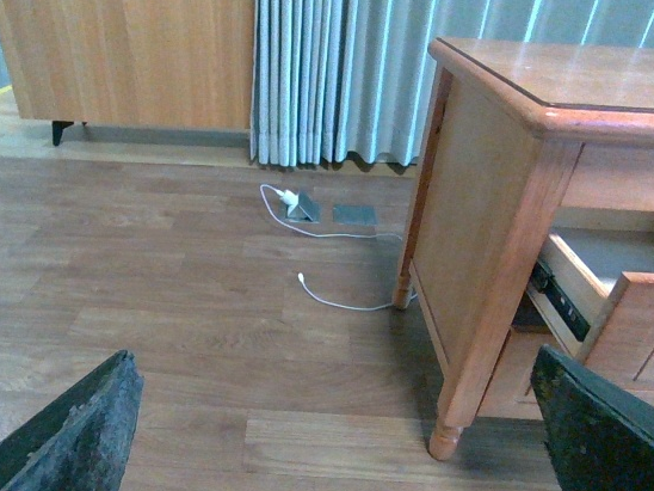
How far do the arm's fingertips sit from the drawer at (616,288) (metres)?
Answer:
0.370
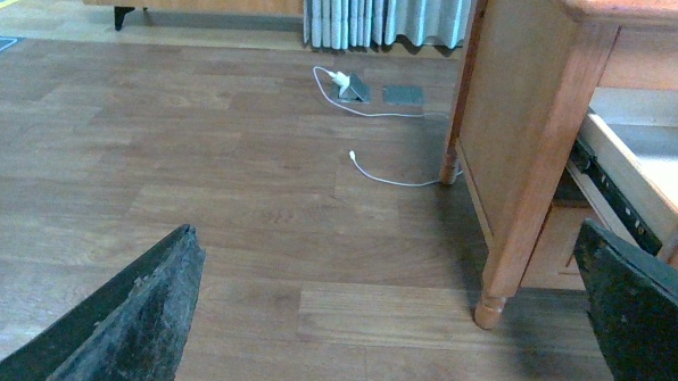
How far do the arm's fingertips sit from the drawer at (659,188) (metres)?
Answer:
0.376
